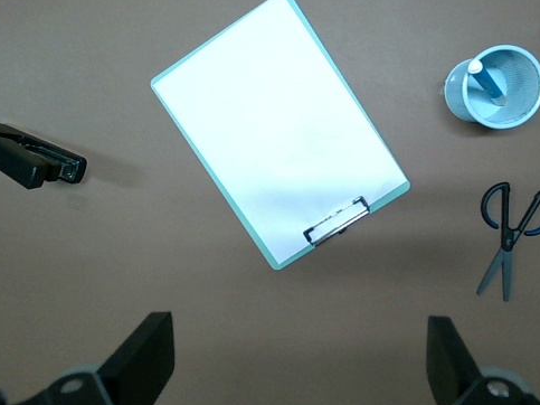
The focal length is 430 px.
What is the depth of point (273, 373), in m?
0.622
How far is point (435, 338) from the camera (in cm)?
13.5
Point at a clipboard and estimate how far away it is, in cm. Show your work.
Pixel: (261, 102)
Opposite edges: (217, 35), (345, 227)
Size in the image = sqrt((345 - 217)**2 + (227 - 35)**2) = 231 px
True size ~ 30.8 cm
Distance = focal length * true size / size in the image = 430 * 30.8 / 231 = 57.3 cm
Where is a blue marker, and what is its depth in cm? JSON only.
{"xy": [484, 79], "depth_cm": 47.6}
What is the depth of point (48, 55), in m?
0.584
